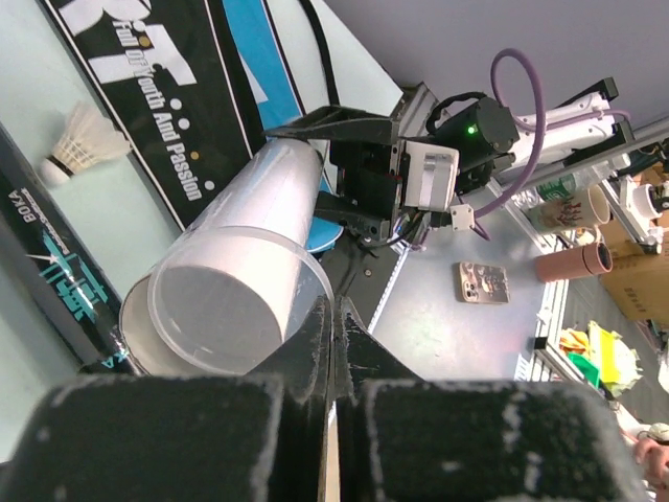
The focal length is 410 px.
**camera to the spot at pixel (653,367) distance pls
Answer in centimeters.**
319.0 centimeters

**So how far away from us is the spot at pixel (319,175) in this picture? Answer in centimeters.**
35.8 centimeters

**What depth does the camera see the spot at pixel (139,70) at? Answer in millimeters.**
466 millimeters

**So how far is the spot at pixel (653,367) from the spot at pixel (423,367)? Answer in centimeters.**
354.3 centimeters

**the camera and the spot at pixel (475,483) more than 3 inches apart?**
no

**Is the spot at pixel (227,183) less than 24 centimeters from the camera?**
no

